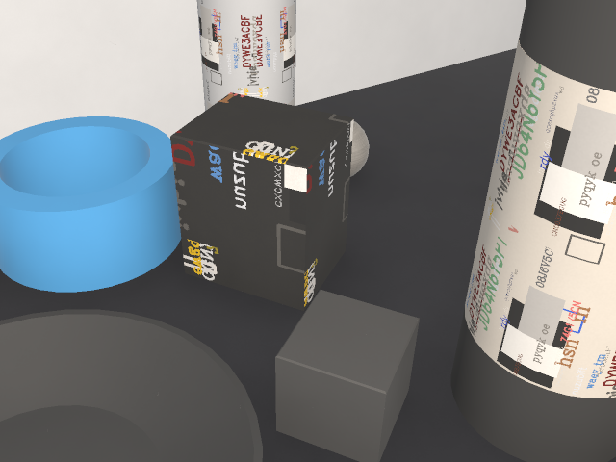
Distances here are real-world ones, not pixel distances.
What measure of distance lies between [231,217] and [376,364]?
0.358 ft

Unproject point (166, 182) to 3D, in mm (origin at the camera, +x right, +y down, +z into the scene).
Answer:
(-72, -25, 342)

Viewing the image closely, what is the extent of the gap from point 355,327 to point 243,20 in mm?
219

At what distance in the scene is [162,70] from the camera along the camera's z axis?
55.2cm

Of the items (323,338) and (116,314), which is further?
(116,314)

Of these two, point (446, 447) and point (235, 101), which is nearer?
point (446, 447)

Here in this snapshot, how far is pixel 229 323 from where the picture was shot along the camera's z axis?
31.9cm

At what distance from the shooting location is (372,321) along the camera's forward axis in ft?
0.85

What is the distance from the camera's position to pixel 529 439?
252mm

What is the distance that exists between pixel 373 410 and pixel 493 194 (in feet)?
0.28

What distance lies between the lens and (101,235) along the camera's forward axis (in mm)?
322

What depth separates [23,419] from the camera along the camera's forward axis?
266 mm

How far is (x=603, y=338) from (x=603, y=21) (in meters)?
0.10

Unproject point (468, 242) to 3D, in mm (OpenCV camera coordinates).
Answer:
(90, 6, 378)

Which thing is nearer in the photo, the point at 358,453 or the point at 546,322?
the point at 546,322

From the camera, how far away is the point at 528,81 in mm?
199

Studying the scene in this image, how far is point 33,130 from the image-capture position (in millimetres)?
376
